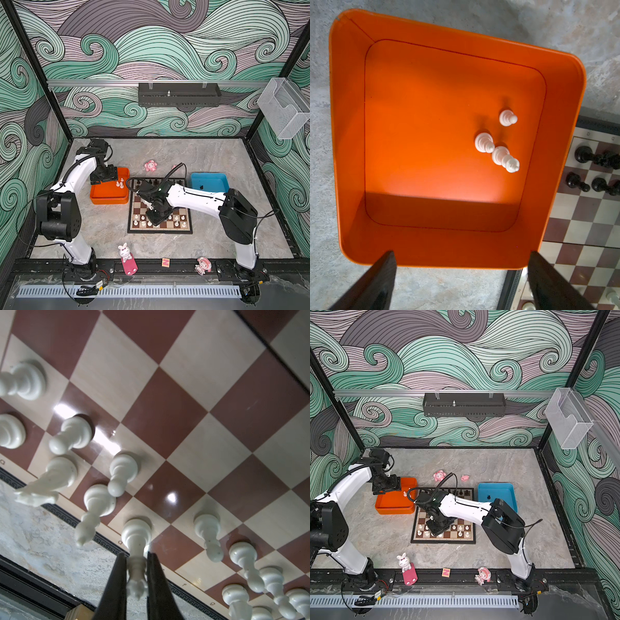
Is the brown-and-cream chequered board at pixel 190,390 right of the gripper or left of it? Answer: In this image, the brown-and-cream chequered board at pixel 190,390 sits on the gripper's right.
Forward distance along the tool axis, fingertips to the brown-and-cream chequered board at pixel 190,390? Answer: Only counting the approach direction, the brown-and-cream chequered board at pixel 190,390 is forward of the fingertip plane by 25 mm.
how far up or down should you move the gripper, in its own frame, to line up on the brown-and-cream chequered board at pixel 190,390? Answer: The gripper-frame vertical offset from the gripper line to the brown-and-cream chequered board at pixel 190,390 comes out to 79 mm up.
